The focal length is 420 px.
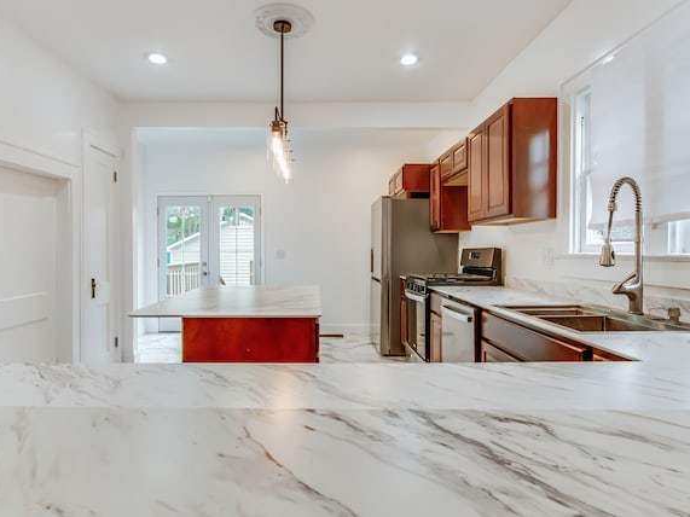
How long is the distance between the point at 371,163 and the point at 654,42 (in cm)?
400

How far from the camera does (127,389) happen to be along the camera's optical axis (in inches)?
24.6

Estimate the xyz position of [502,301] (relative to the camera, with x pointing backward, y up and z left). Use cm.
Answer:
(-240, -25, -90)

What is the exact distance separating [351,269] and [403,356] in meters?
1.61

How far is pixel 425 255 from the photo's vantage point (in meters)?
4.58

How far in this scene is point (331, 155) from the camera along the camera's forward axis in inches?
224

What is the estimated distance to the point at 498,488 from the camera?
1.60ft

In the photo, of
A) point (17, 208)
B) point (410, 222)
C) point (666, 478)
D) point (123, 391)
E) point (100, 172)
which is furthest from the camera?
point (410, 222)

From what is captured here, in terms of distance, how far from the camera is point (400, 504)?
1.58ft

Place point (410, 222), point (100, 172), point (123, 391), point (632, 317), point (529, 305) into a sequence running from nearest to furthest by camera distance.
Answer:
1. point (123, 391)
2. point (632, 317)
3. point (529, 305)
4. point (100, 172)
5. point (410, 222)

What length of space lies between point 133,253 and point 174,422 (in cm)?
398

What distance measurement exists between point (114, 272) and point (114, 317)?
0.42 metres

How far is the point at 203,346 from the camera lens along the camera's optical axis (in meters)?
2.22

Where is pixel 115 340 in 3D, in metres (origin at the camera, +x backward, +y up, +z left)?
(-3.92, -0.77, 2.17)

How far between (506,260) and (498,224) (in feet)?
1.10

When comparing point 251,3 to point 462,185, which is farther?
point 462,185

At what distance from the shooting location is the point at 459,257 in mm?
4528

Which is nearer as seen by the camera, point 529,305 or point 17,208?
point 529,305

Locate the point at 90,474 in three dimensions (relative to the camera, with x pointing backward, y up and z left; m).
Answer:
(-0.50, -0.26, 0.31)

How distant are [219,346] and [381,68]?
2423 mm

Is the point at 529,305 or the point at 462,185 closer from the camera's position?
the point at 529,305

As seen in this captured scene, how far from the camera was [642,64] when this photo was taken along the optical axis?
1.94 meters

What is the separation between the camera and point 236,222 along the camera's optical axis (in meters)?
5.72
